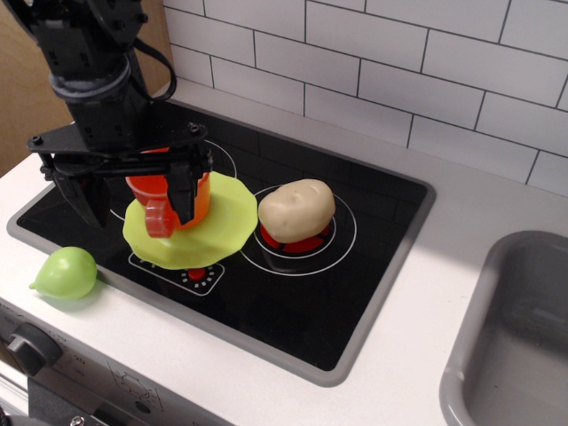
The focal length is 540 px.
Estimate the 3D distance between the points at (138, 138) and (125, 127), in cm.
1.4
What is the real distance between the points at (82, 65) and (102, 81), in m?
0.011
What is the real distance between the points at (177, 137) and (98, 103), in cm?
4.7
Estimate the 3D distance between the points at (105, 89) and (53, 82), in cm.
2.8
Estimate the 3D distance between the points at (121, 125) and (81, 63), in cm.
4.0
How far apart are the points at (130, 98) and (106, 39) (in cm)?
4.0
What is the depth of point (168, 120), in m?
0.312
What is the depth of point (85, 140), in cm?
29.2
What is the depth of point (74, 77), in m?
0.261
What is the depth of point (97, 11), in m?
0.231
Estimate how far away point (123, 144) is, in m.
0.295
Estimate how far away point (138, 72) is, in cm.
30.6
